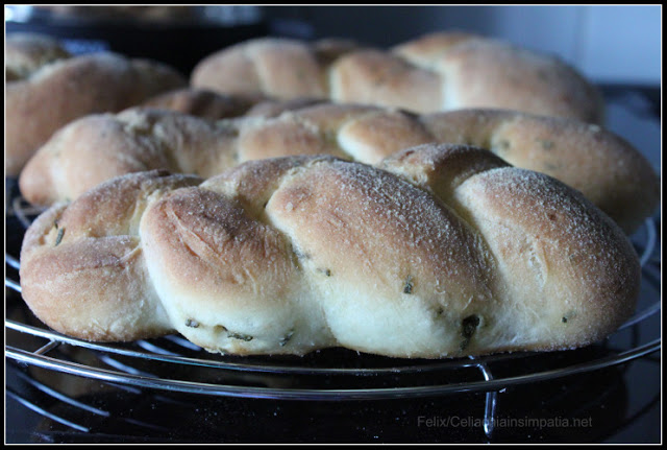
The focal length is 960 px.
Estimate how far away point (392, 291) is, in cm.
29.1
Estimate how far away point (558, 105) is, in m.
0.457
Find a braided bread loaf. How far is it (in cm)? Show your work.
Pixel: (342, 140)
Edges: (45, 145), (649, 166)
Size in pixels = √((649 - 45)² + (166 - 145)²) = 604 px
True size ≈ 24.0 cm
Depth = focal length × true size / size in pixels = 960 × 24.0 / 604 = 38.1 cm
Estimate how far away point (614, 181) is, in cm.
37.6
